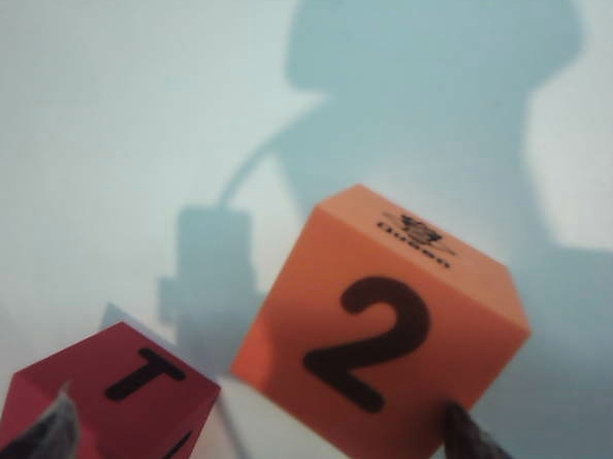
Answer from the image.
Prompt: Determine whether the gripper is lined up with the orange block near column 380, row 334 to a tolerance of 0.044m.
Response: Yep.

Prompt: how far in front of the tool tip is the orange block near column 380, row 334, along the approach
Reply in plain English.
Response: The approach-axis offset between the TCP and the orange block near column 380, row 334 is 0.02m.

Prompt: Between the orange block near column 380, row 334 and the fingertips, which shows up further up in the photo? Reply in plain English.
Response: The orange block near column 380, row 334 is further up in the photo.

